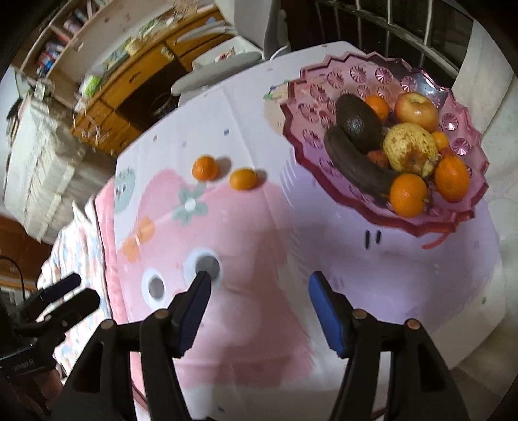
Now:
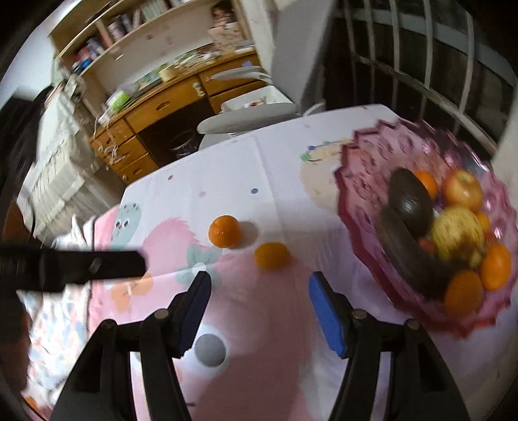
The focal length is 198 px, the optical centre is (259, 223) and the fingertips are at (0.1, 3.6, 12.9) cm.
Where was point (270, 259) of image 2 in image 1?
[241, 181]
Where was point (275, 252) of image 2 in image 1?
[244, 174]
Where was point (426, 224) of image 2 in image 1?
[375, 140]
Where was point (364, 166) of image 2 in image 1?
[313, 97]
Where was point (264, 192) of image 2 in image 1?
[234, 131]
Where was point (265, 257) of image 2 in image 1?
[237, 180]
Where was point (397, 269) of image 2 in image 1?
[345, 176]
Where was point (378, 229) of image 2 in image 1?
[326, 145]
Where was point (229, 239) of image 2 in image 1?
[208, 173]
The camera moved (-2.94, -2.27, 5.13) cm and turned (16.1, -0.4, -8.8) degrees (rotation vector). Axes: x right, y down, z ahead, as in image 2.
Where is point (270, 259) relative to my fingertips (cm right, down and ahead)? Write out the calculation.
Match in image 1: (241, 181)
Lens distortion: small
Without the rotation = (241, 181) rotated by (-16.1, 0.4, 8.8) degrees = (245, 235)
Shift in x = 245 - 270 = -25 px
Pixels from centre = 245 - 259 = -14 px
Depth = (focal length × move right - pixels from centre × move ahead) / shift = (198 × (-2.94) - (-14) × 5.13) / (-25) = (-582.12 - (-71.82)) / (-25) = -510.3 / (-25) = 20.4 cm
Right of the camera = (x - centre x) × depth / focal length = (270 - 259) × 20.4 / 198 = 1.1 cm
Down from the camera = (y - centre y) × depth / focal length = (259 - 223) × 20.4 / 198 = 3.7 cm
From the fingertips = (right, down, depth) - fingertips = (1.1, 3.7, 20.4) - (0.1, 3.6, 12.9) = (1.0, 0.1, 7.5) cm
Would the fingertips close on that exact spot? no
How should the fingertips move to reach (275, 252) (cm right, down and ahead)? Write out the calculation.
Match in image 1: (244, 174)
Lens distortion: small
Without the rotation = (244, 174) rotated by (-16.1, 0.4, 8.8) degrees = (249, 229)
Shift in x = 249 - 275 = -26 px
Pixels from centre = 249 - 259 = -10 px
Depth = (focal length × move right - pixels from centre × move ahead) / shift = (198 × (-2.94) - (-10) × 5.13) / (-26) = (-582.12 - (-51.3)) / (-26) = -530.82 / (-26) = 20.4 cm
Right of the camera = (x - centre x) × depth / focal length = (275 - 259) × 20.4 / 198 = 1.6 cm
Down from the camera = (y - centre y) × depth / focal length = (252 - 223) × 20.4 / 198 = 3.0 cm
From the fingertips = (right, down, depth) - fingertips = (1.6, 3.0, 20.4) - (0.1, 3.6, 12.9) = (1.5, -0.6, 7.5) cm
Would the fingertips close on that exact spot? no
